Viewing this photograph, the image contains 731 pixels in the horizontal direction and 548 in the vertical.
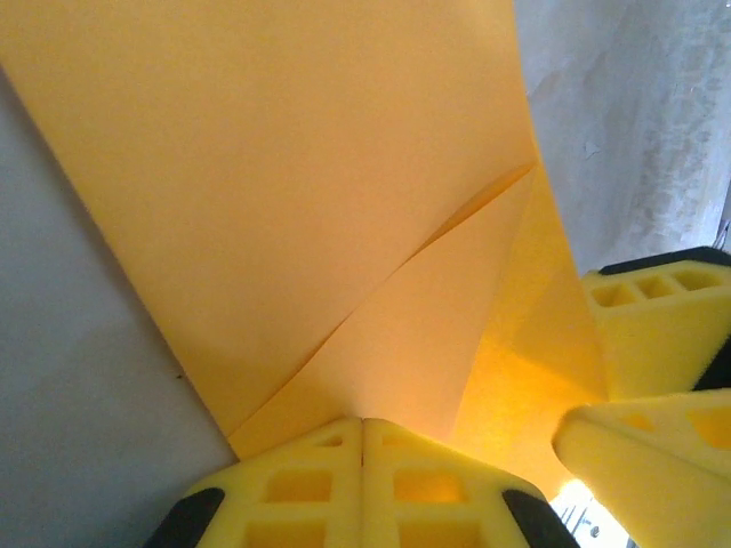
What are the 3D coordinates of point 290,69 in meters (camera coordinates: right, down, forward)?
(-0.010, -0.030, 0.064)

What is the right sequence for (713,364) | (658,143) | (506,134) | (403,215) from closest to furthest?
1. (403,215)
2. (506,134)
3. (713,364)
4. (658,143)

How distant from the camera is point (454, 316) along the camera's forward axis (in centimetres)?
11.2

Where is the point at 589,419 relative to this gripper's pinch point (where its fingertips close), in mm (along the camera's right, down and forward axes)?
(51, -3, 6)

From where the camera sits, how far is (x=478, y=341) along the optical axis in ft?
0.409

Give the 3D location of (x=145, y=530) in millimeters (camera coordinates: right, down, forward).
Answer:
(-31, 37, 64)

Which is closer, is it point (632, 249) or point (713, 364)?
point (713, 364)

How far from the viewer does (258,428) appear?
7.5 centimetres

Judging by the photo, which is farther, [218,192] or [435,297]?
[435,297]

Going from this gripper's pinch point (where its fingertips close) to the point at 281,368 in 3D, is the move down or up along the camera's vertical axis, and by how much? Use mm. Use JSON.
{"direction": "up", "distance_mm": 19}

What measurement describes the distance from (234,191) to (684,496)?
0.102 m

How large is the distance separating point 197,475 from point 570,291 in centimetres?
10.6

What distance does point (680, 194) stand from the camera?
29.7 centimetres

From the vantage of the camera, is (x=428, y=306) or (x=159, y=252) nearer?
(x=159, y=252)

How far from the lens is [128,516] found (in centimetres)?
6.2

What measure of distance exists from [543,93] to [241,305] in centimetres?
10.3

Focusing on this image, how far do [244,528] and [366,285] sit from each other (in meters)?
0.045

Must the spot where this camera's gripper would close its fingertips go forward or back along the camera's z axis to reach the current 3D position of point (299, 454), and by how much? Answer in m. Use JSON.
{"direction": "back", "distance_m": 0.019}

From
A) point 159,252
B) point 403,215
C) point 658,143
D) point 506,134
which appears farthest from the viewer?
point 658,143

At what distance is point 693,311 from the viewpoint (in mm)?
124

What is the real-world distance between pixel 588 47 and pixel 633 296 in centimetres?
7.7

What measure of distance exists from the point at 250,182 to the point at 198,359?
2.6 centimetres

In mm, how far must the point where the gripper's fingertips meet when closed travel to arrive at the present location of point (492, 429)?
58

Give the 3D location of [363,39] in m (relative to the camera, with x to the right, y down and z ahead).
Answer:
(0.001, -0.039, 0.072)

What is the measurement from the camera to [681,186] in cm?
29.4

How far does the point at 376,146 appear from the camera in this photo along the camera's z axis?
80mm

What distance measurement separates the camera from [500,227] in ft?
0.389
